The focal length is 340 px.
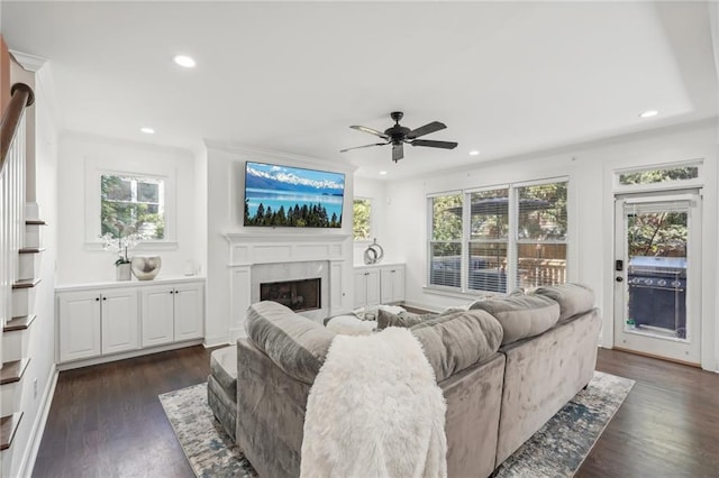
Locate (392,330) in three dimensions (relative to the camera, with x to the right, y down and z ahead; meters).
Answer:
(0.15, 0.42, 1.57)

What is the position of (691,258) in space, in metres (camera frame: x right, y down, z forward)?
(3.62, 0.21, 3.73)

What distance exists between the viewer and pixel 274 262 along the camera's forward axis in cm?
486

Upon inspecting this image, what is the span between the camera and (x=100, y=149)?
13.6 ft

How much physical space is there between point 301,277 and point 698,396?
4489 millimetres

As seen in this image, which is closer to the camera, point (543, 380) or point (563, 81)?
point (543, 380)

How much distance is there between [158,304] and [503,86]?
4.30 m

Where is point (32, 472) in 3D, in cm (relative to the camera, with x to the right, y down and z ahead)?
(-194, 139, 203)

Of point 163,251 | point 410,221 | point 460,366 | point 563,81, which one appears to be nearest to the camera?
point 460,366

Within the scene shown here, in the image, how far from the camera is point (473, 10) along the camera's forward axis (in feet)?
6.11

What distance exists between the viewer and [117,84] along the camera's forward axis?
276 centimetres

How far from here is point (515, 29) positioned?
2.04 meters

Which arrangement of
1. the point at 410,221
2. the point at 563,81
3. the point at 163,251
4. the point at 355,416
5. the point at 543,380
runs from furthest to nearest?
the point at 410,221 > the point at 163,251 > the point at 563,81 > the point at 543,380 > the point at 355,416

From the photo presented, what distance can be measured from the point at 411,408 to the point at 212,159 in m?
4.05

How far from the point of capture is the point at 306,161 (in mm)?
5141

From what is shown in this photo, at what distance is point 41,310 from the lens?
254 centimetres

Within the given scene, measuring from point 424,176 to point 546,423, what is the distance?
4684 millimetres

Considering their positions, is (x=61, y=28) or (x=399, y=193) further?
(x=399, y=193)

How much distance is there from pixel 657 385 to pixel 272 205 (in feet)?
15.4

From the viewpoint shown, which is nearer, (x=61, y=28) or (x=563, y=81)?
(x=61, y=28)

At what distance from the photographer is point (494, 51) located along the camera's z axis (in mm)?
2262

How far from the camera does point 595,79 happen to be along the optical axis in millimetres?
2656

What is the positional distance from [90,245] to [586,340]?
5.32 m
